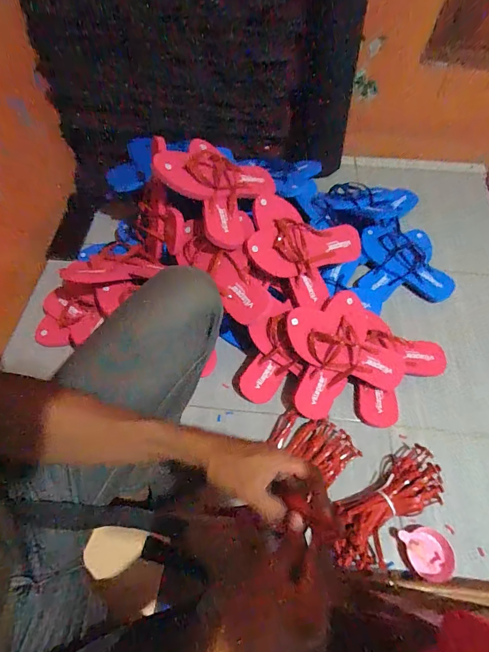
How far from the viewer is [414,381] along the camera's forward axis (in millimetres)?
722

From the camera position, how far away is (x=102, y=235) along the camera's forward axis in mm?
844

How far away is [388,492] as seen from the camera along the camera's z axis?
0.580 meters

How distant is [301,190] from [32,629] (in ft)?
2.616

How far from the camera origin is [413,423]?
0.683 m

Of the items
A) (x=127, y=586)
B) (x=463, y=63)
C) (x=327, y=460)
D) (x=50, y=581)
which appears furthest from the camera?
(x=463, y=63)

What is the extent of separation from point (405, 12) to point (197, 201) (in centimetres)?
64.8

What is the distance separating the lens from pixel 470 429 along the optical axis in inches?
27.04

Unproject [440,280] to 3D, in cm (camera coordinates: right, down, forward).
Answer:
(45.0, -10.4, 81.6)

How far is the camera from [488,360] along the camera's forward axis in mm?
763

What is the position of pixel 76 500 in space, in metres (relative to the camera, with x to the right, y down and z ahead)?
(-0.184, 0.191, 0.380)

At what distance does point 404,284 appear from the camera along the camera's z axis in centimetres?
81.7

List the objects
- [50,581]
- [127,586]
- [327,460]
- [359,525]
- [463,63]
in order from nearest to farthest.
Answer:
[50,581]
[127,586]
[359,525]
[327,460]
[463,63]

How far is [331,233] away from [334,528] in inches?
20.42

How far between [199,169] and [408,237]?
52.4 cm

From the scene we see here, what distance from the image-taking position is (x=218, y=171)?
2.081ft

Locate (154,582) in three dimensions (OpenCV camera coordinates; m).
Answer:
(-0.120, 0.341, 0.464)

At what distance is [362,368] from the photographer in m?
0.653

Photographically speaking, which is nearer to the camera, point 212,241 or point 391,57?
point 212,241

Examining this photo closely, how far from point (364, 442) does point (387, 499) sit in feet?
0.350

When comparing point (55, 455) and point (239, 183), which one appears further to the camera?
point (239, 183)

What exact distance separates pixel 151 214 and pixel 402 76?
30.46 inches

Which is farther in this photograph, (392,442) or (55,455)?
(392,442)
